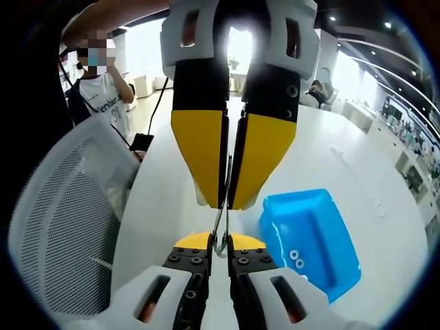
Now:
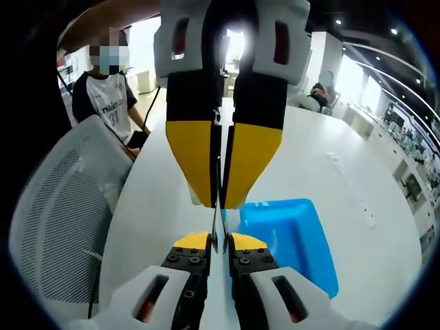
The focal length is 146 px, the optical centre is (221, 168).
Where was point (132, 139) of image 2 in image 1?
[134, 141]
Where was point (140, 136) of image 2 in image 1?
[143, 139]
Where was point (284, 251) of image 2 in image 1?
[305, 243]
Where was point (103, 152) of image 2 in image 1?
[108, 153]
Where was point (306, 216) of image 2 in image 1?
[324, 206]
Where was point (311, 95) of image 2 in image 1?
[309, 92]
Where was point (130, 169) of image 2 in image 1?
[137, 170]
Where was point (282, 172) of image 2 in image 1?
[294, 167]
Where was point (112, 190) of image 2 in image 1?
[118, 193]
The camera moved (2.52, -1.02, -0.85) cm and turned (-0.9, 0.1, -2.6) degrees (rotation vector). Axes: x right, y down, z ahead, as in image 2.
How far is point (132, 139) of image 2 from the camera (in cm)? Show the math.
Match in image 1: (134, 141)
Lens distortion: too large to triangulate
Depth by eye ~ 75.9 cm
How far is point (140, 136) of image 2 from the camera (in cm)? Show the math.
Match in image 1: (143, 139)
Lens distortion: too large to triangulate
Depth by eye ~ 78.5 cm
